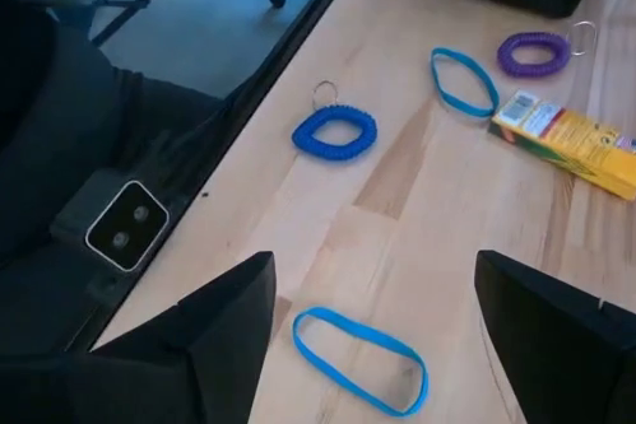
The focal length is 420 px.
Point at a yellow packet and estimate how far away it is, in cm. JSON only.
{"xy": [575, 143], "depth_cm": 25.6}
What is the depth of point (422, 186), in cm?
26.6
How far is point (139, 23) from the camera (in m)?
1.812
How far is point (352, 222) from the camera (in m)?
0.257
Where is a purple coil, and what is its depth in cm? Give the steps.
Pixel: (547, 41)
Endpoints: (497, 54), (570, 54)
Size in the image = 570 - 497 = 73 px
Actual size ≈ 5.3 cm
Depth = focal length × actual size / size in the image = 420 × 5.3 / 73 = 30.5 cm
